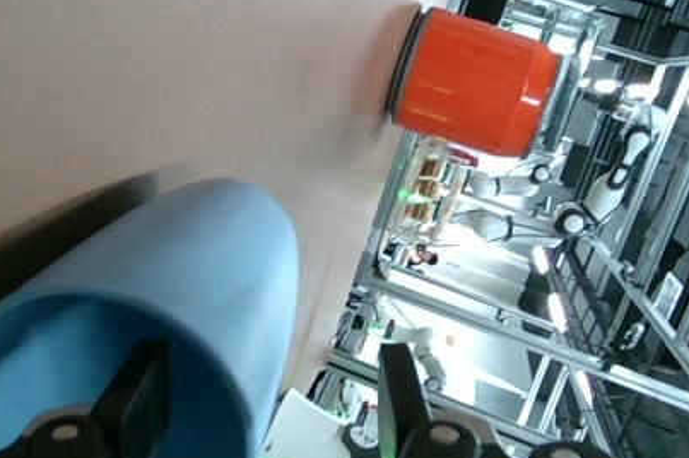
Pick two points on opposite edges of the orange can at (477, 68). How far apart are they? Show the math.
Real size ≈ 16.4 cm
Opposite edges: (453, 141), (492, 26)
Size in pixels = √((492 − 453)² + (141 − 26)²) = 121 px
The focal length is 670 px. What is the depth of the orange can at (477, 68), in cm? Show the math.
Distance = focal length × real size ÷ size in pixels = 670 × 16.4 ÷ 121 = 90.8 cm
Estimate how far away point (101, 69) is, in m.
0.186
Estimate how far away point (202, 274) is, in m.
0.169
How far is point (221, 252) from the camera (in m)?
0.184
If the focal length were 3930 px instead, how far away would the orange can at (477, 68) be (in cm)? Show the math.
Distance = focal length × real size ÷ size in pixels = 3930 × 16.4 ÷ 121 = 532.7 cm
